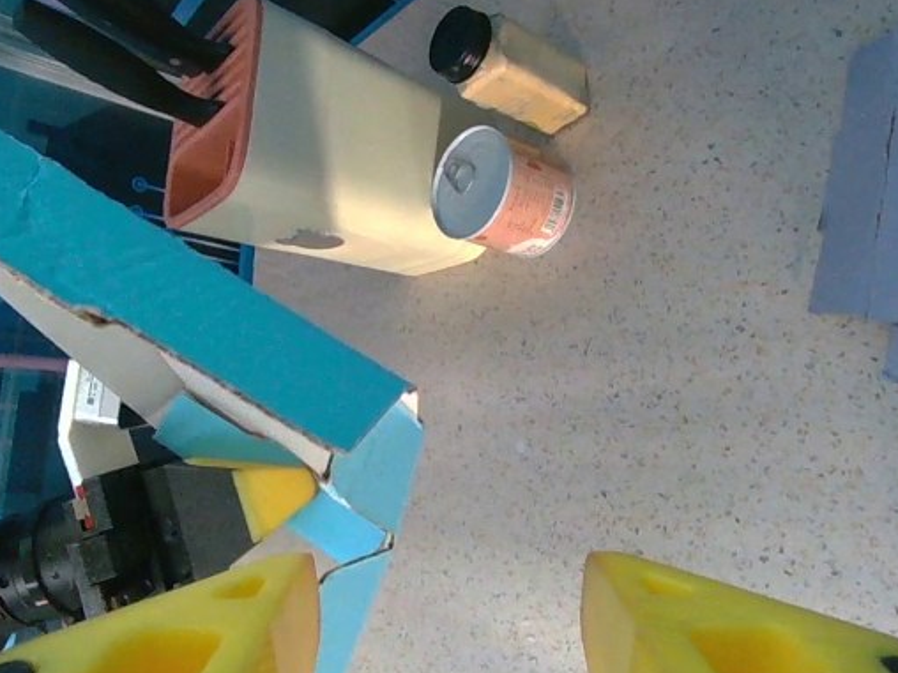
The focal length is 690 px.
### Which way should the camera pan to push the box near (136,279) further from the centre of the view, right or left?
right

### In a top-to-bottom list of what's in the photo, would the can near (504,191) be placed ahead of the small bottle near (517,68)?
no

